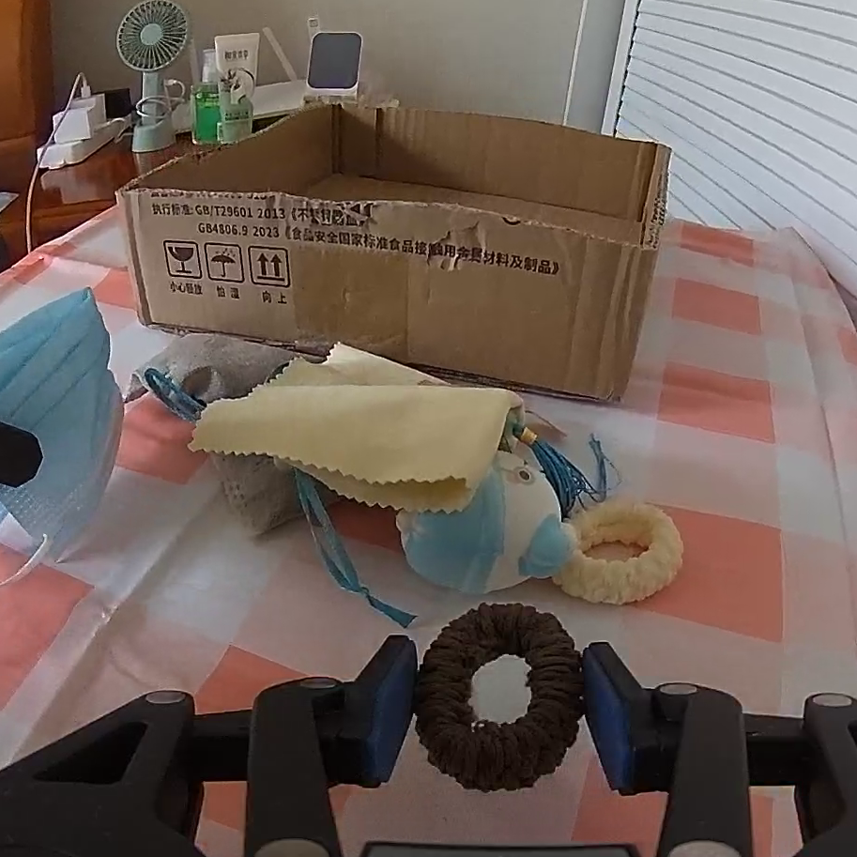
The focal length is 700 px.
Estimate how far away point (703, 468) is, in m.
0.279
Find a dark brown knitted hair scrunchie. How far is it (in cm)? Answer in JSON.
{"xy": [479, 754], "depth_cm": 13.1}
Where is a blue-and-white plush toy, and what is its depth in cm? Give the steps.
Position in the image: (511, 533)
Opposite edges: (423, 576), (555, 495)
Apparent span = √((555 − 423)² + (576 − 495)²) = 155 px
Real span ≈ 4.6 cm
Distance = focal length × real span / apparent span = 700 × 4.6 / 155 = 20.8 cm
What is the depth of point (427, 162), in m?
0.472
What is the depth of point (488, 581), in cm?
20.3
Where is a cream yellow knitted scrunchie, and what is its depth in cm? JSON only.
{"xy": [599, 580], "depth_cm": 21.5}
